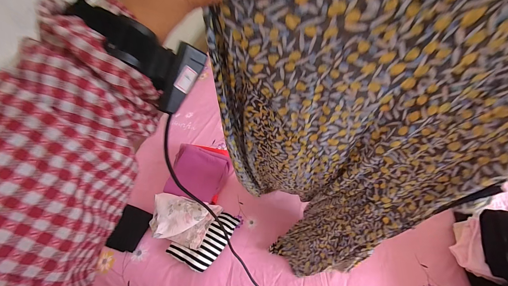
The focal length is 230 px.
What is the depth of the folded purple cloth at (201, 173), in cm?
93.0
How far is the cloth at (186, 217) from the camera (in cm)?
83.0
